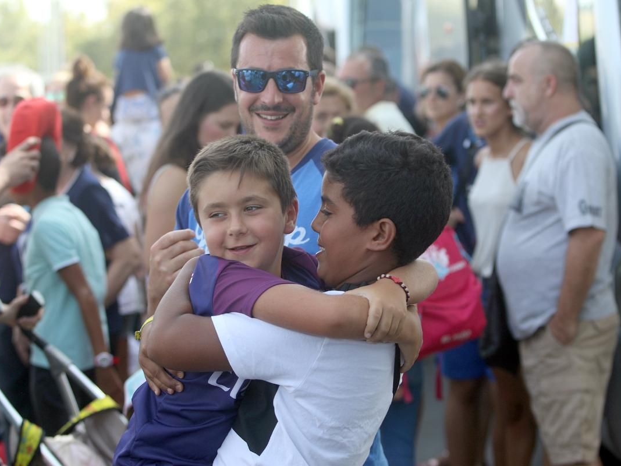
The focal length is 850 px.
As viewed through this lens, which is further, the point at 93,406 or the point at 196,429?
the point at 93,406

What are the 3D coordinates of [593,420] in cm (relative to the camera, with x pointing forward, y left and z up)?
(417, -139, -92)

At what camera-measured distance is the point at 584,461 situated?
13.6 ft

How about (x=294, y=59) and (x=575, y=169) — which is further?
(x=575, y=169)

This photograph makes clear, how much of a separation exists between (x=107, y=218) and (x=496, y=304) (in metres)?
2.24

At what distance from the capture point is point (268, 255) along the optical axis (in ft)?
6.94

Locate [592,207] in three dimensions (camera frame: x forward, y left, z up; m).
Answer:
(4.06, -1.35, 0.12)

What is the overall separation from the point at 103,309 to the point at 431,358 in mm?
3790

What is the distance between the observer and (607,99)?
464cm

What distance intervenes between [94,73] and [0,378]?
3644 mm

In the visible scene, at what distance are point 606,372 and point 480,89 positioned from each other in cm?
196

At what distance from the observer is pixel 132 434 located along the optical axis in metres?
2.11

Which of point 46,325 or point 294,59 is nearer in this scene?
point 294,59

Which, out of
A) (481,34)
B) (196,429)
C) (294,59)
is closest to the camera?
(196,429)

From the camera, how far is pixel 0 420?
4777 mm

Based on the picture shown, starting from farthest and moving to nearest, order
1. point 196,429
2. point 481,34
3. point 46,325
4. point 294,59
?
point 481,34 > point 46,325 > point 294,59 > point 196,429

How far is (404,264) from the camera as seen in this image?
2.23 meters

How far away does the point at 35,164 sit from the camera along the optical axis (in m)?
4.01

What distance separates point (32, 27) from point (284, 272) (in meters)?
77.0

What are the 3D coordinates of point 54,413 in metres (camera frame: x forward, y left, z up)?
(4.31, 1.30, -0.92)

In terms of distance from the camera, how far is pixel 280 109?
2.78 meters

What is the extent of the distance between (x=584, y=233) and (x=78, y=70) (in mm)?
4942

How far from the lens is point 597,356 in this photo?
4.22 metres
